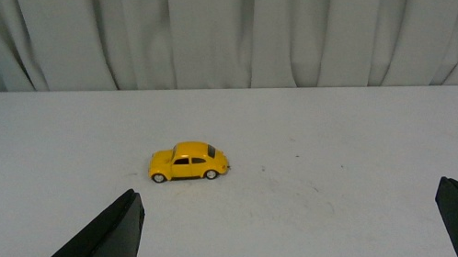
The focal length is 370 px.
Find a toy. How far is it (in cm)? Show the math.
Location: (191, 160)
Endpoints: (150, 163), (226, 159)
Size in the image = √((226 − 150)² + (163 − 159)²) = 76 px
True size ≈ 10.2 cm
Distance from the camera = focal length × true size ÷ size in the image = 370 × 10.2 ÷ 76 = 49.7 cm
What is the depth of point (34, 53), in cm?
63.7
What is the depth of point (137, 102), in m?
0.708
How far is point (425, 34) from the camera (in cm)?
60.8
